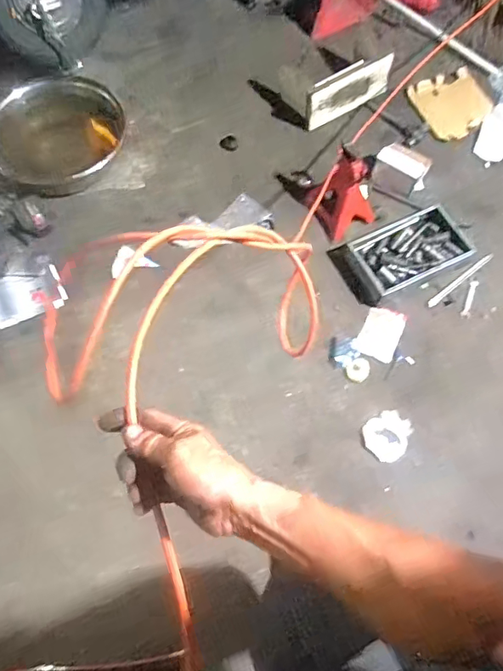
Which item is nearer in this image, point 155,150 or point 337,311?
point 337,311

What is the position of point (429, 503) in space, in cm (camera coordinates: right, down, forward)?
(47.6, 44.9, 135.5)

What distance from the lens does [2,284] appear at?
144.4 centimetres

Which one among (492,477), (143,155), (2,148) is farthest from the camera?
(143,155)

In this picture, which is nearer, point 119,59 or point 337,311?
point 337,311

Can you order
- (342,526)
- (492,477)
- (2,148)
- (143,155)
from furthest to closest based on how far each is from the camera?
1. (143,155)
2. (2,148)
3. (492,477)
4. (342,526)

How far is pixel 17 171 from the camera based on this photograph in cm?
154.3

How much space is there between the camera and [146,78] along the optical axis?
1.754 metres

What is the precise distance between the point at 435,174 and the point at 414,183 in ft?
0.353

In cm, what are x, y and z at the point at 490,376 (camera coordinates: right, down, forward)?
(71.3, 12.3, 151.0)

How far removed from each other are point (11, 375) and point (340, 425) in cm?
95.8

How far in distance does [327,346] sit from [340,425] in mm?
227

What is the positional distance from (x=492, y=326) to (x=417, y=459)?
0.473 m

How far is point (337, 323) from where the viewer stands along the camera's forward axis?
1.468 m

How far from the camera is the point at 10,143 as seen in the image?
60.05 inches

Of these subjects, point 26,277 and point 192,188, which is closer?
point 26,277

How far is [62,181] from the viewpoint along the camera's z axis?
1.589 meters

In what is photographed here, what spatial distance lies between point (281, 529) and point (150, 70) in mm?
1759

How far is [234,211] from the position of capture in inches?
69.14

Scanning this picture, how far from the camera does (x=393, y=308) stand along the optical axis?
1510 mm

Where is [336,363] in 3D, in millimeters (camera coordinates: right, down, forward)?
(245, 79, 1454)

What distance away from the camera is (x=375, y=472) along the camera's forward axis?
1.384 m

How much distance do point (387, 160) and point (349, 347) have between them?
65.0cm
